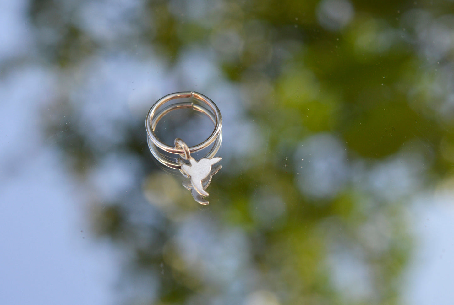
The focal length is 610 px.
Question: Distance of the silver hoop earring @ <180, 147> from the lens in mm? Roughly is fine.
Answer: 93 mm

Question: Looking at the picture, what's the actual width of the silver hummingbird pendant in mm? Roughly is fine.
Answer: 6 mm

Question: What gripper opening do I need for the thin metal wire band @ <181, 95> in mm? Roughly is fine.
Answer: 12 mm

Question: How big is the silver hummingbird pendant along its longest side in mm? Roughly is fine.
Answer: 11 mm

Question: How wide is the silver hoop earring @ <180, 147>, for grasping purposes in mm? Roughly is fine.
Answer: 11 mm

